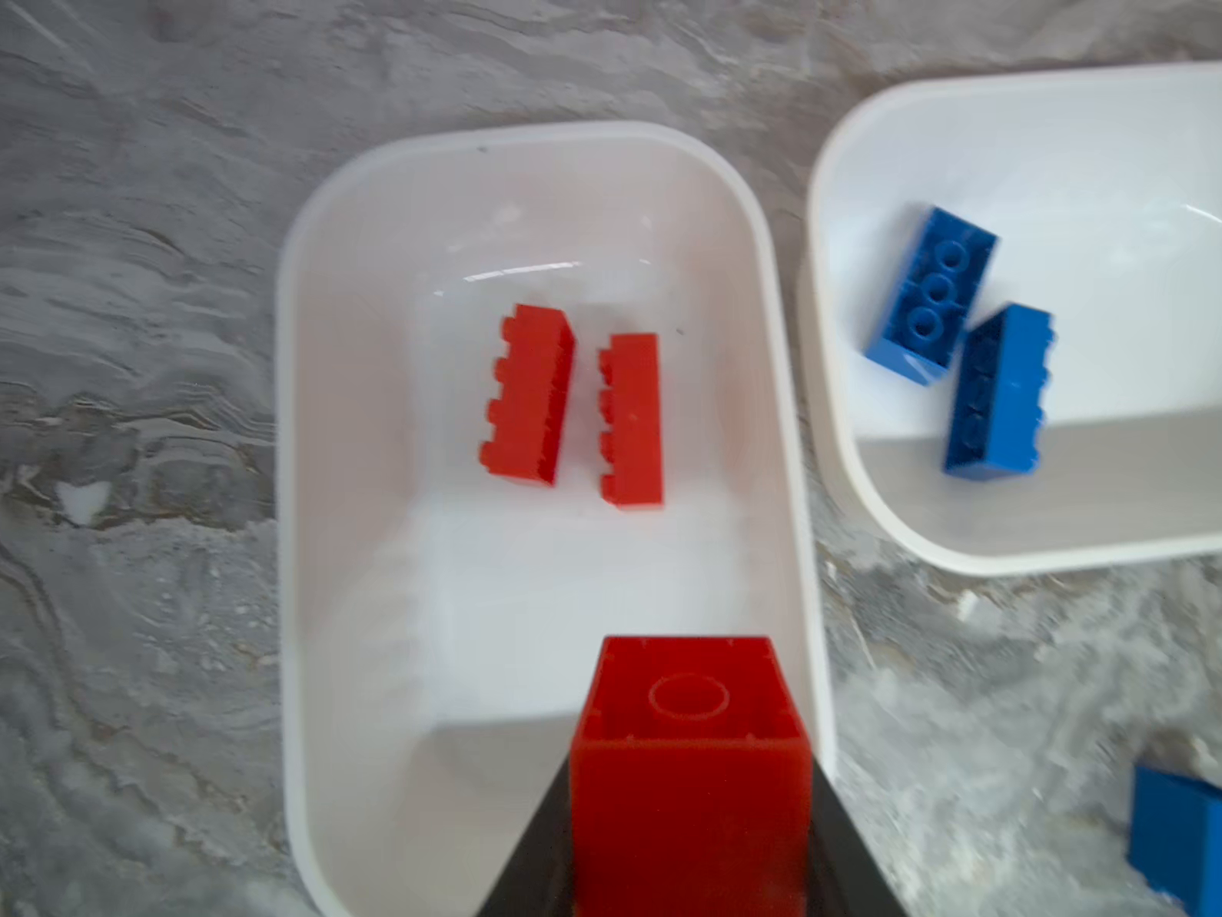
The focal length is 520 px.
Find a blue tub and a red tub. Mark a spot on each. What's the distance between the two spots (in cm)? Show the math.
Blue tub: at (1162, 496), depth ~ 23.2 cm
Red tub: at (522, 591), depth ~ 22.0 cm
Difference in the image plane ~ 28.7 cm
Depth difference = 23.2 - 22.0 = 1.2 cm
Distance = sqrt(difference in the image plane**2 + depth difference**2) = sqrt(28.7**2 + 1.2**2) = 28.7 cm
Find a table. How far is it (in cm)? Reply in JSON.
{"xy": [122, 400], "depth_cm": 22.6}
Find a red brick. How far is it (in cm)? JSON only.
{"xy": [691, 767], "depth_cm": 6.8}
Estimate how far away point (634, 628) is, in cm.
21.9
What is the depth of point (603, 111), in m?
0.25
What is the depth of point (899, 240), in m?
0.24
